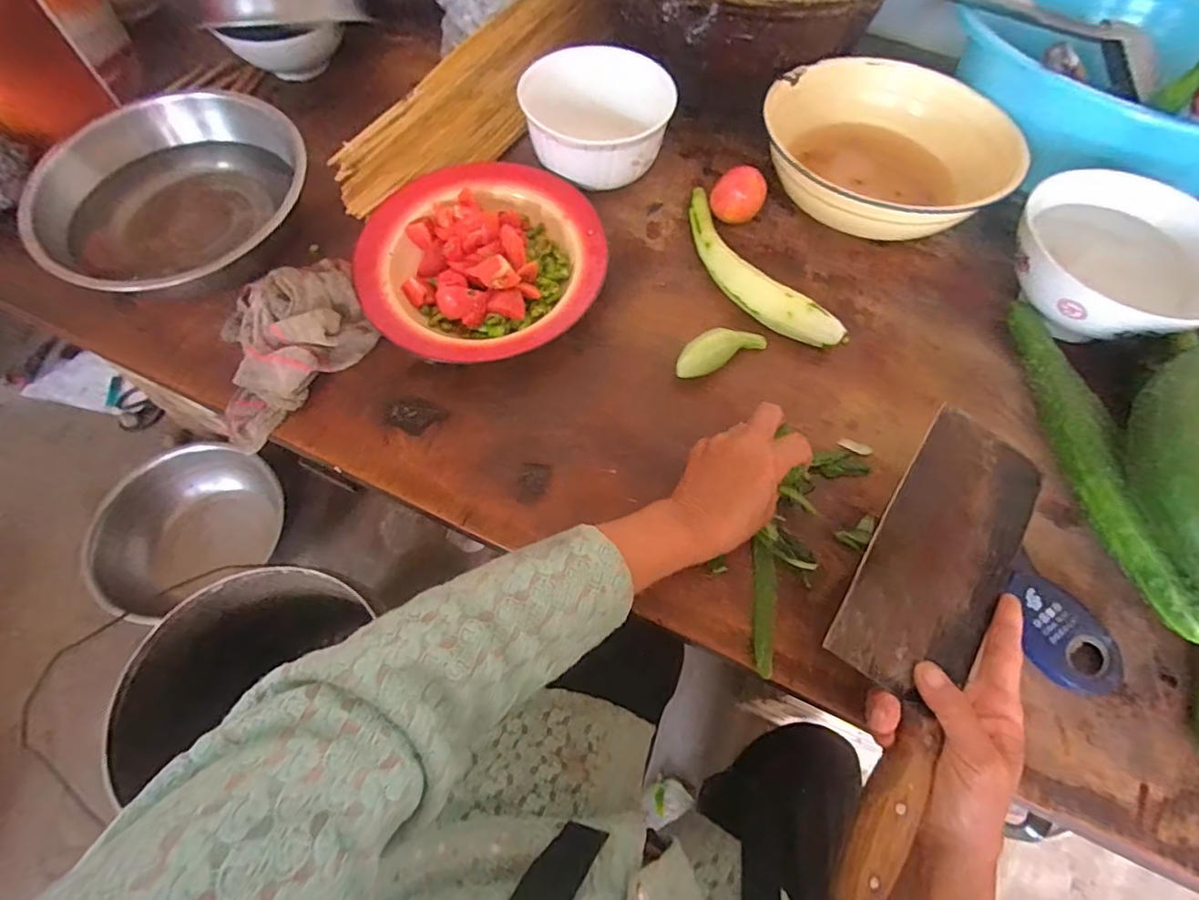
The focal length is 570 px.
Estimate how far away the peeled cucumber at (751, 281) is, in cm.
54.6
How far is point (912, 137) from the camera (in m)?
0.569
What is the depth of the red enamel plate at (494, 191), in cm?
55.3
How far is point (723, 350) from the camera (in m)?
0.503
